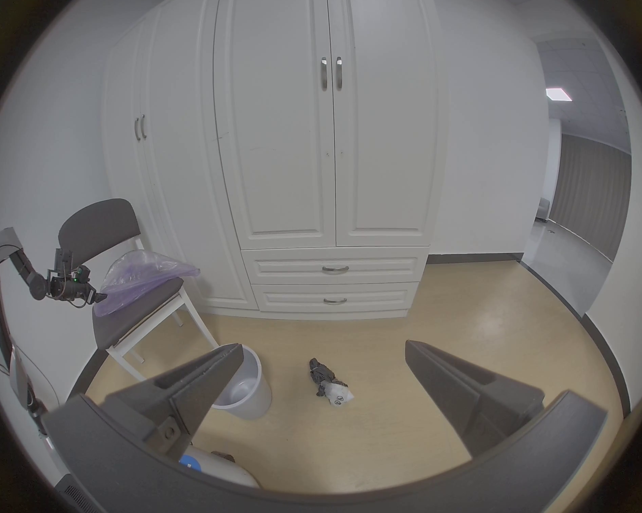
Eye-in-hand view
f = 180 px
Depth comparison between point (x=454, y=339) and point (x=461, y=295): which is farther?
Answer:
point (x=461, y=295)
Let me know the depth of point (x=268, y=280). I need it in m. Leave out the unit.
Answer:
0.784
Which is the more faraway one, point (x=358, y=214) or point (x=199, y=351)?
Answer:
point (x=199, y=351)
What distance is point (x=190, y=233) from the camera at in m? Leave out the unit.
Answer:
0.675
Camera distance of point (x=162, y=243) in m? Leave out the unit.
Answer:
0.702
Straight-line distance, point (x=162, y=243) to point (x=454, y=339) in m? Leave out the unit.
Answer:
1.577
